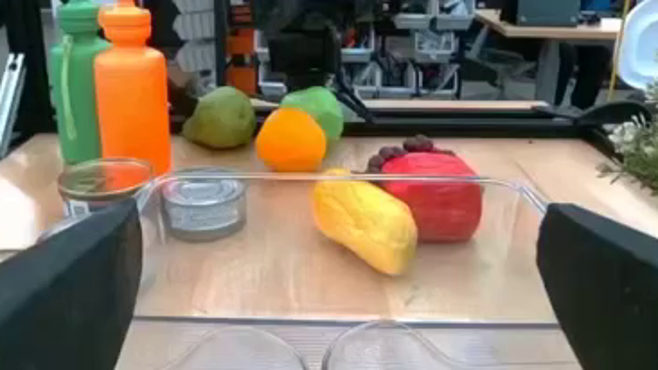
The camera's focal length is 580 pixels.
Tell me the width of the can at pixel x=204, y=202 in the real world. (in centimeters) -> roughly 7.1 cm
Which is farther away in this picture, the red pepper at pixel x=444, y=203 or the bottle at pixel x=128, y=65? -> The bottle lies farther out.
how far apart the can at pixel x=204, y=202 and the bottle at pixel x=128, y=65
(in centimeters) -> Best guess: 16.7 cm.
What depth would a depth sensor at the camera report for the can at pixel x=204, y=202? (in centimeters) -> Somewhere near 49.7 cm.
